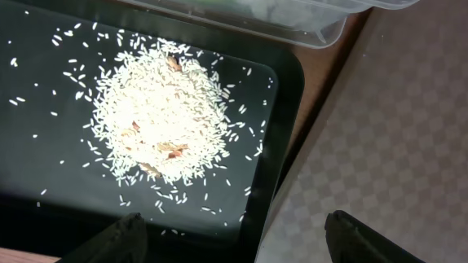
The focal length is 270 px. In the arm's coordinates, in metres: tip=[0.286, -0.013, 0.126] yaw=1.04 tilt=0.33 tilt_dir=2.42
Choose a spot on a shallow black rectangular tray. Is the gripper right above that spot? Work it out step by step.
Shallow black rectangular tray: at (46, 230)
Going straight down, the gripper lands at: (223, 151)
Offset right in the picture: about -0.147 m
Offset up in the picture: about -0.067 m
Picture right, in the arm's axes = (cos(yaw), sin(yaw)) = (cos(1.04), sin(1.04)) = (0.506, 0.862)
Picture up, in the arm's axes = (-sin(yaw), cos(yaw)) = (-0.862, 0.506)
Move = offset right * picture right + offset up * picture up = -0.147 * (0.506, 0.862) + (-0.067) * (-0.862, 0.506) = (-0.017, -0.161) m
Goal = tip + move = (0.286, -0.013) + (-0.017, -0.161) = (0.269, -0.174) m
Length of the move = sqrt((-0.017)^2 + (-0.161)^2) = 0.162 m
Lined up (within 0.02 m)? 0.162 >= 0.02, so no
